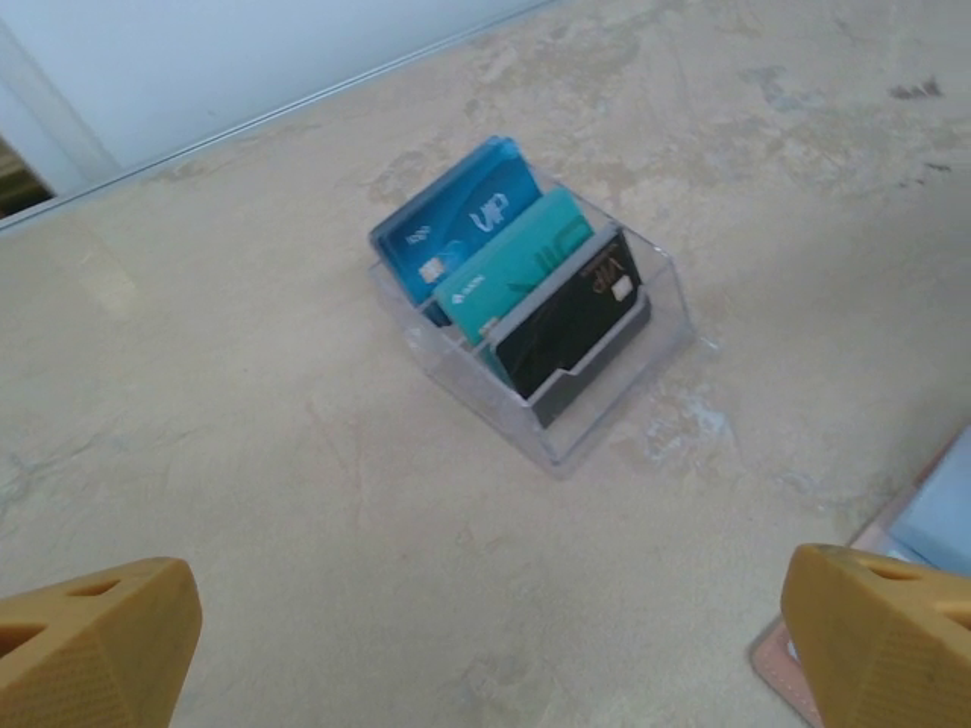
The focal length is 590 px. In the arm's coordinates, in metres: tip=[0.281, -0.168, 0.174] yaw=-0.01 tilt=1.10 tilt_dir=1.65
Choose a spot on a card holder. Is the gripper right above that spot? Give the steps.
Card holder: at (592, 364)
Going straight down, the gripper lands at: (554, 701)
Offset right in the image ≈ 0.027 m
Offset up in the image ≈ 0.128 m
Image right, in the arm's axes = (cos(yaw), sin(yaw)) = (cos(-0.01), sin(-0.01)) = (1.000, -0.010)
Image up, in the arm's axes = (-sin(yaw), cos(yaw)) = (0.010, 1.000)
Move = offset right * image right + offset up * image up = 0.027 * (1.000, -0.010) + 0.128 * (0.010, 1.000) = (0.028, 0.128) m
New position = tip + move = (0.281, -0.168) + (0.028, 0.128) = (0.309, -0.040) m
Length of the move = sqrt(0.028^2 + 0.128^2) = 0.131 m
Lined up (within 0.02 m)? 0.131 >= 0.02, so no
